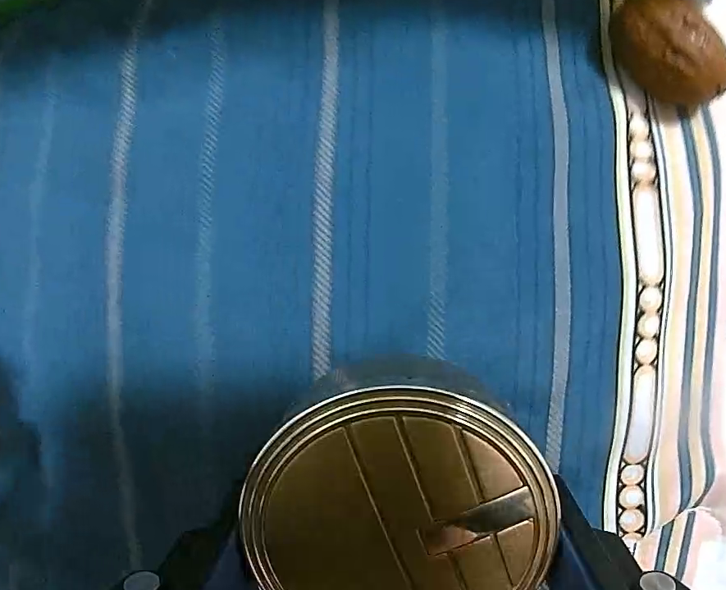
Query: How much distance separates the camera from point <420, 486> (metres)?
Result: 0.082 m
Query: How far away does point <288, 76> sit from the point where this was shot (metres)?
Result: 0.131 m
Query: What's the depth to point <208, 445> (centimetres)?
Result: 13.0 cm
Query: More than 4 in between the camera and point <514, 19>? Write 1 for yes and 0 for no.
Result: 1
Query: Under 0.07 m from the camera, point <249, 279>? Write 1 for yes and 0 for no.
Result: 0
